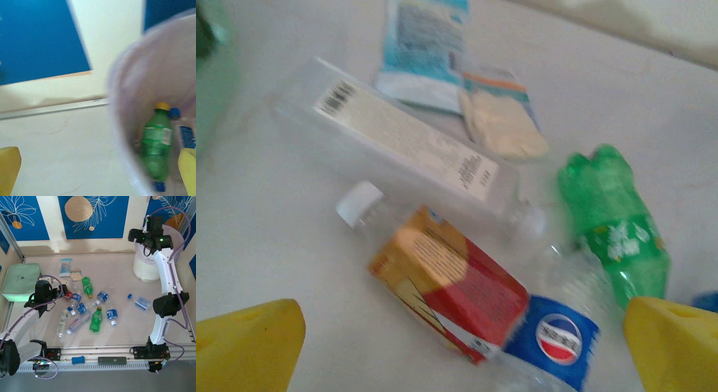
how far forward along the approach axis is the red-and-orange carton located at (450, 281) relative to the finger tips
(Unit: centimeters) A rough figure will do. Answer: ~8 cm
